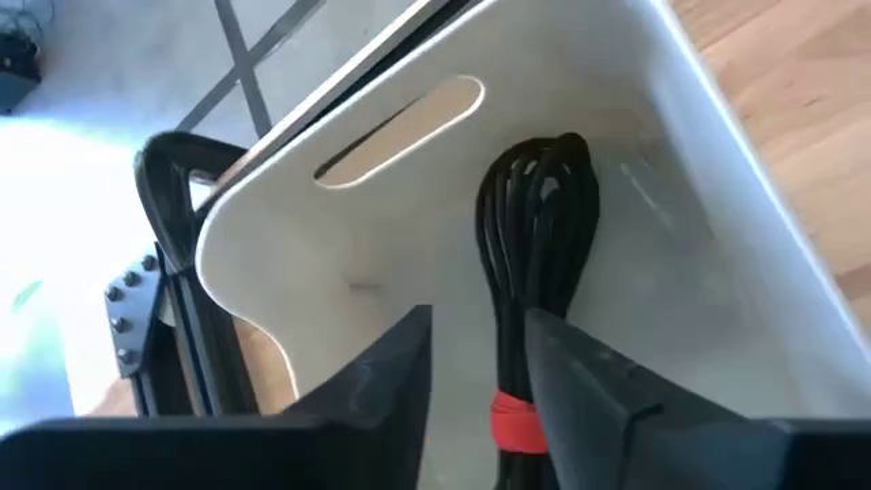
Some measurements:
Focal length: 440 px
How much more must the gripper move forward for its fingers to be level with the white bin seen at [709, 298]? 0.033 m
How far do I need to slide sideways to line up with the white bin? 0.078 m right
